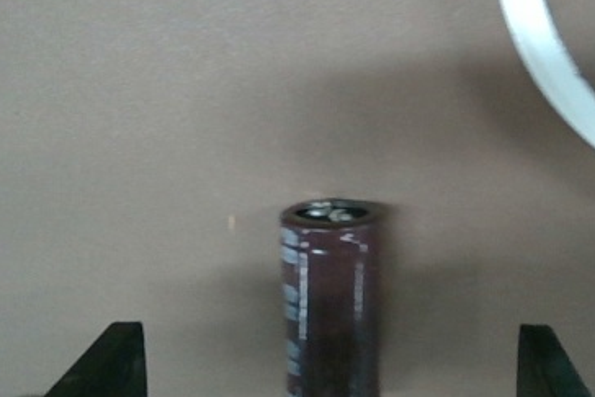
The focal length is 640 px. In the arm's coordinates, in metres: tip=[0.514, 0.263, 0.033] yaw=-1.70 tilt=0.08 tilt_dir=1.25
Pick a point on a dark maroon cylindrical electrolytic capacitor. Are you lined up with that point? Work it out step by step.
Dark maroon cylindrical electrolytic capacitor: at (331, 317)
Spot straight below the gripper: (339, 335)
Error right in the image: about -0.002 m
Error up in the image: about 0.006 m
Image right, in the arm's axes = (cos(yaw), sin(yaw)) = (cos(-1.70), sin(-1.70)) = (-0.129, -0.992)
Image up, in the arm's axes = (-sin(yaw), cos(yaw)) = (0.992, -0.129)
Move = error right * image right + error up * image up = -0.002 * (-0.129, -0.992) + 0.006 * (0.992, -0.129) = (0.006, 0.001) m
Goal = tip + move = (0.514, 0.263) + (0.006, 0.001) = (0.520, 0.264) m
Distance to move = sqrt(0.006^2 + 0.001^2) = 0.006 m
Lined up (within 0.02 m)? 0.006 < 0.02, so yes
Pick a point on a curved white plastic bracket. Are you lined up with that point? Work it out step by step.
Curved white plastic bracket: at (543, 54)
Spot straight below the gripper: (339, 335)
Error right in the image: about 0.056 m
Error up in the image: about 0.079 m
Image right, in the arm's axes = (cos(yaw), sin(yaw)) = (cos(-1.70), sin(-1.70)) = (-0.129, -0.992)
Image up, in the arm's axes = (-sin(yaw), cos(yaw)) = (0.992, -0.129)
Move = error right * image right + error up * image up = 0.056 * (-0.129, -0.992) + 0.079 * (0.992, -0.129) = (0.071, -0.066) m
Goal = tip + move = (0.514, 0.263) + (0.071, -0.066) = (0.585, 0.197) m
Distance to move = sqrt(0.071^2 + (-0.066)^2) = 0.097 m
Lined up (within 0.02 m)? 0.097 >= 0.02, so no
